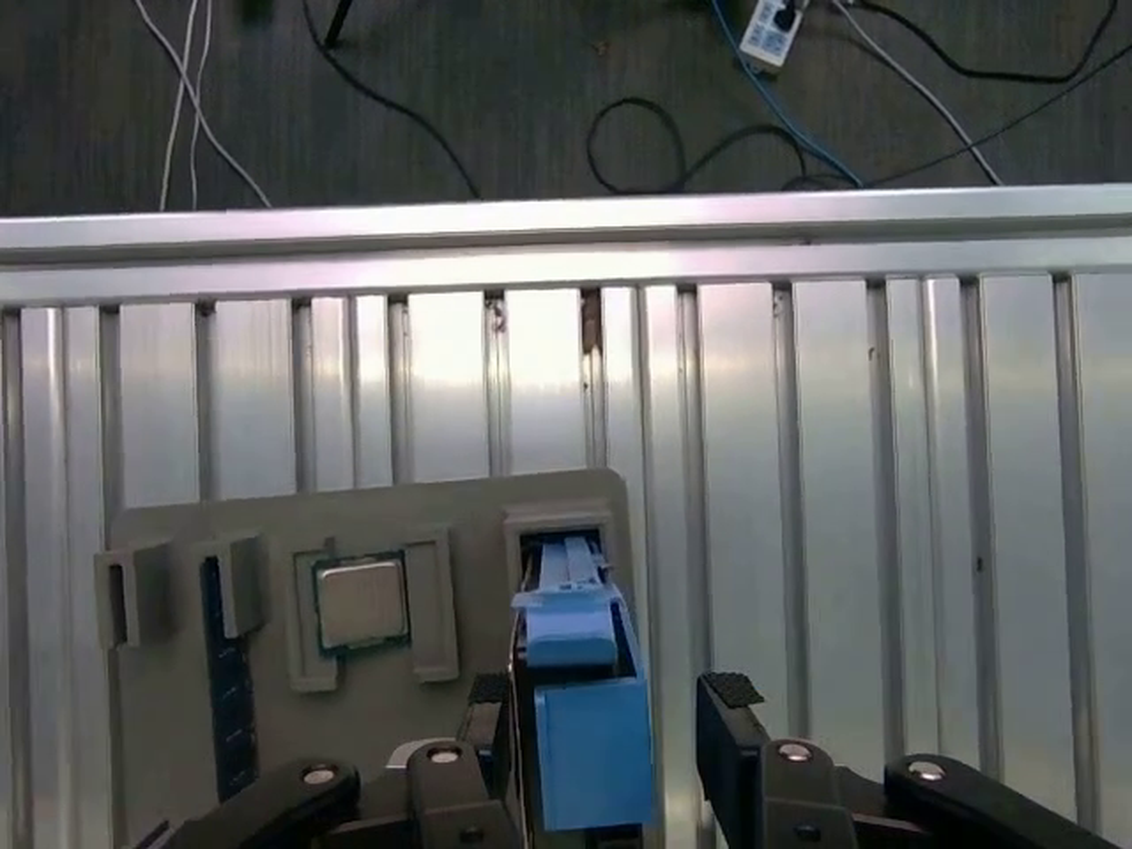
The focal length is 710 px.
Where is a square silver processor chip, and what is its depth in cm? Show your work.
Position in the image: (363, 591)
Opposite edges: (317, 608), (403, 599)
Size in the image = √((403 - 317)² + (608 - 599)²) = 86 px
Physical size ≈ 3.2 cm
Depth = focal length · physical size / size in the image = 710 · 3.2 / 86 = 26.4 cm
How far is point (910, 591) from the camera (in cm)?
29.2
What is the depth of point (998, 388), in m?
0.294
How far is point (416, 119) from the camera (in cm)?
114.0
